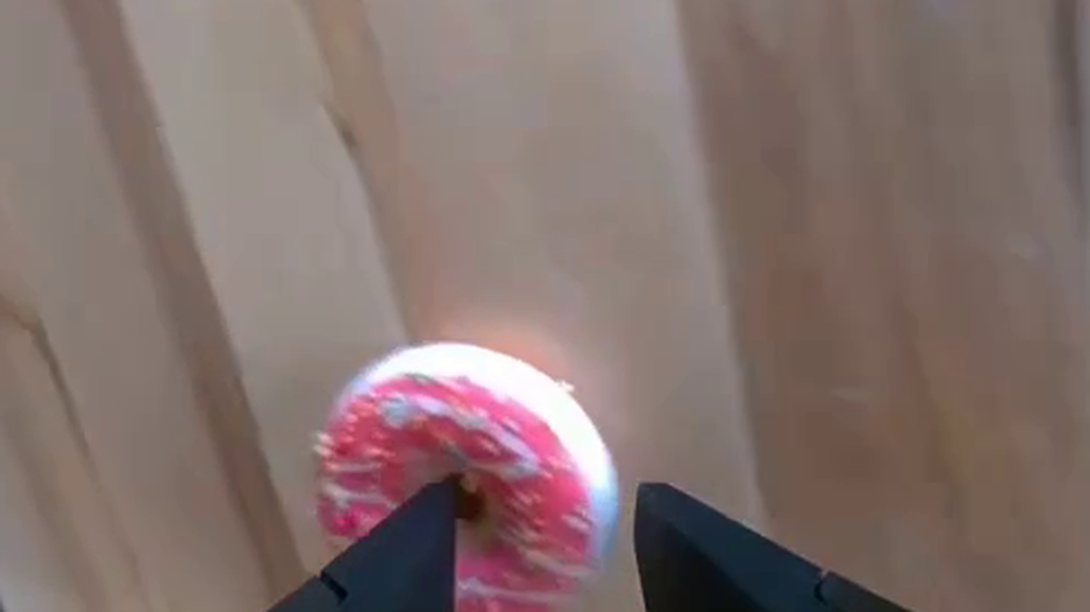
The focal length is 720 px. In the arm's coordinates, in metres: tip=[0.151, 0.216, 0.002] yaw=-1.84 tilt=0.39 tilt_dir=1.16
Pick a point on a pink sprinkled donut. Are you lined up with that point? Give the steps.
Pink sprinkled donut: pixel (474, 501)
Going straight down, the gripper lands at: (558, 510)
Offset right in the image ≈ -0.013 m
Offset up in the image ≈ 0.001 m
Image right, in the arm's axes = (cos(yaw), sin(yaw)) = (cos(-1.84), sin(-1.84)) = (-0.266, -0.964)
Image up, in the arm's axes = (-sin(yaw), cos(yaw)) = (0.964, -0.266)
Move = offset right * image right + offset up * image up = -0.013 * (-0.266, -0.964) + 0.001 * (0.964, -0.266) = (0.004, 0.012) m
New position = tip + move = (0.151, 0.216) + (0.004, 0.012) = (0.155, 0.228) m
Distance to move = sqrt(0.004^2 + 0.012^2) = 0.013 m
Lined up (within 0.02 m)? 0.013 < 0.02, so yes
